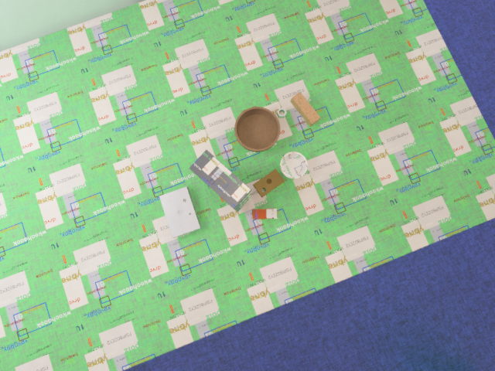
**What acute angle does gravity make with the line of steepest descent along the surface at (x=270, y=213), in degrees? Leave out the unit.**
90

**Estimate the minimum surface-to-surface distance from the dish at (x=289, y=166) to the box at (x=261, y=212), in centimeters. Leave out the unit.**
7.2

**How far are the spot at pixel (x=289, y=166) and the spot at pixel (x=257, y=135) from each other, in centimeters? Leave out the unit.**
10.0

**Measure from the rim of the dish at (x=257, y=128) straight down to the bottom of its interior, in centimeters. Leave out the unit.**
2.4

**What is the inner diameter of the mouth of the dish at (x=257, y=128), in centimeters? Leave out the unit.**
9.1

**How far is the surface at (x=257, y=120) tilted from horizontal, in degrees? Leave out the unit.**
0

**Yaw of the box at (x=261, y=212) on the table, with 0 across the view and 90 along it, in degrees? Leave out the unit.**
1

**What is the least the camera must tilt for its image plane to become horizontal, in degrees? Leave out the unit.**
7

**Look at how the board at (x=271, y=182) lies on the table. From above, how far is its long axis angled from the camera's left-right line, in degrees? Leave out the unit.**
35

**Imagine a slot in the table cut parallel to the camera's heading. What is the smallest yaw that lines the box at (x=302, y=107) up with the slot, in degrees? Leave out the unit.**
36

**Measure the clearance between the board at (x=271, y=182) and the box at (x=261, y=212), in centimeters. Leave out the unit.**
2.5

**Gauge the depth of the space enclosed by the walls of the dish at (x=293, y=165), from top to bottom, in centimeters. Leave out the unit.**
1.5

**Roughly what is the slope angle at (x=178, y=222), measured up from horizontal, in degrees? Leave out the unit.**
0

